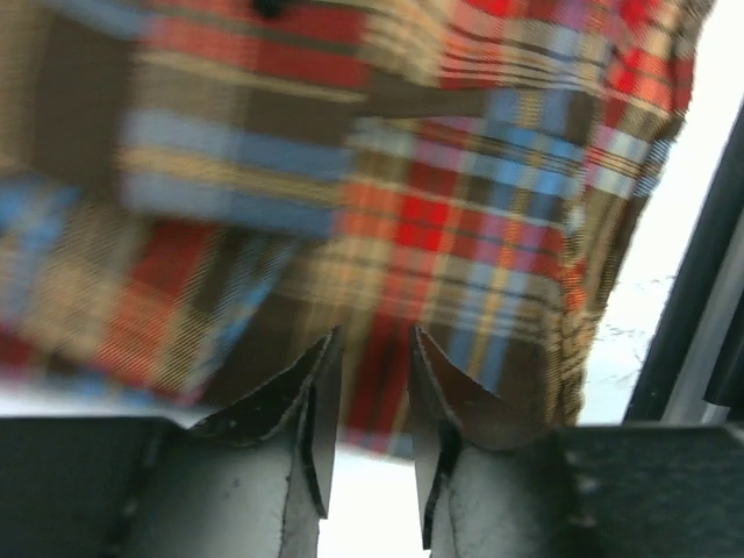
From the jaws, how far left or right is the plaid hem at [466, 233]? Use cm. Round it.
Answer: right 3
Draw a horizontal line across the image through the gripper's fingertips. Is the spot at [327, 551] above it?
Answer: no
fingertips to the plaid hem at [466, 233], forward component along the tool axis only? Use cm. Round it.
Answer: 3
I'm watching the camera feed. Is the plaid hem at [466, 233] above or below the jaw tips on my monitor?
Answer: above
